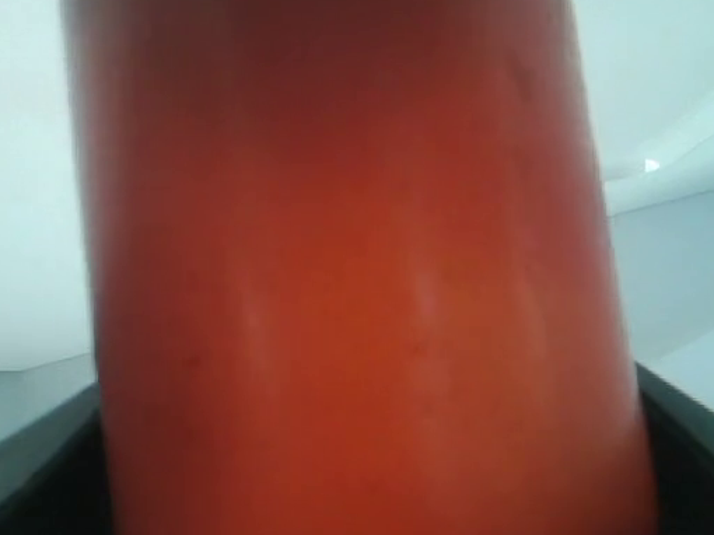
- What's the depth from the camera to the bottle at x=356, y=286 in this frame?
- about 7 centimeters
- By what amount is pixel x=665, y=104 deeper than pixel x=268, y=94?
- about 31 centimeters
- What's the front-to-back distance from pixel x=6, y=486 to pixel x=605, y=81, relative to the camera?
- about 26 centimeters
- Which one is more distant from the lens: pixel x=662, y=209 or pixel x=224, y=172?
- pixel x=662, y=209
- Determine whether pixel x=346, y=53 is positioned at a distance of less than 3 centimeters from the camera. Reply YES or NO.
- NO
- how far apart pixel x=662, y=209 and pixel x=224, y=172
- about 63 centimeters
